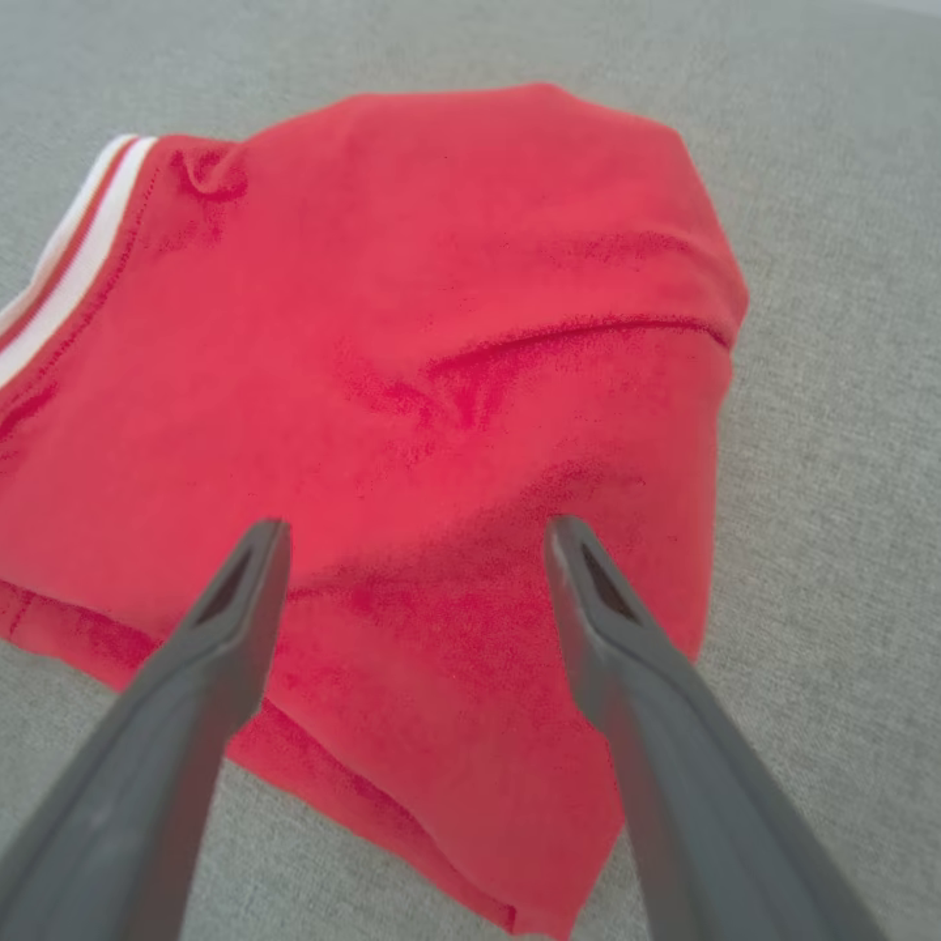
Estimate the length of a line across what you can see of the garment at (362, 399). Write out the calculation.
Actual size ≈ 21.0 cm
Opposite edges: (62, 224), (707, 600)
Size in pixels = √((707 − 62)² + (600 − 224)²) = 747 px
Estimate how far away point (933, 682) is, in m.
0.155
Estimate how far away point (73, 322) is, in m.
0.188
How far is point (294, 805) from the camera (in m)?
0.174
